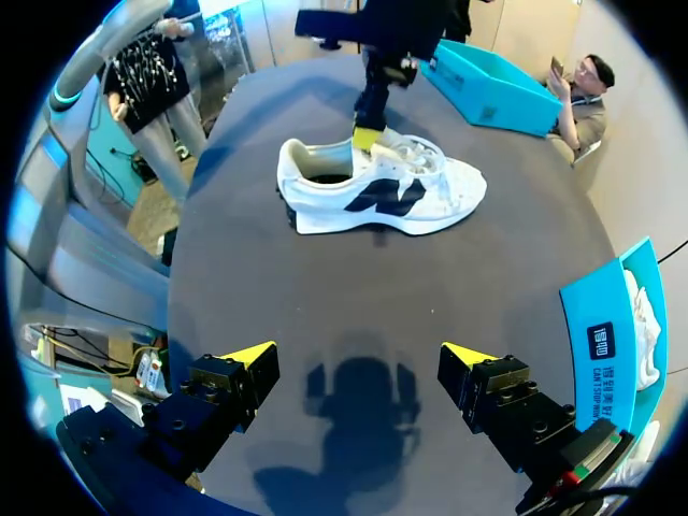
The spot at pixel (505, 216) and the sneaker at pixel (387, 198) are 0.22m apart.
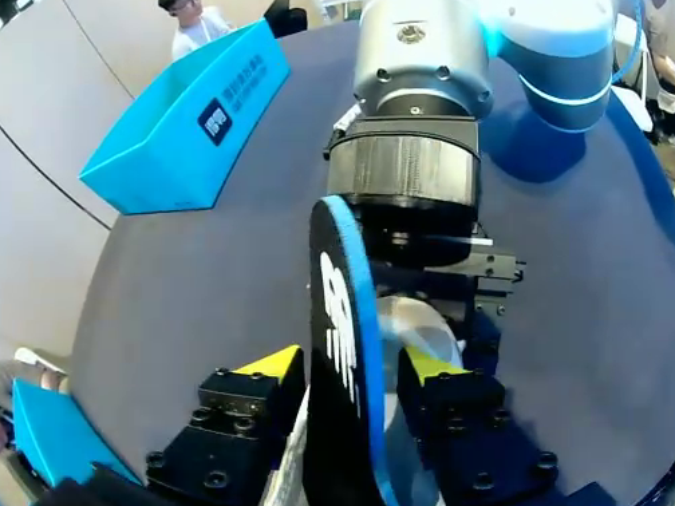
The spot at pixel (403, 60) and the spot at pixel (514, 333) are 0.21m apart.
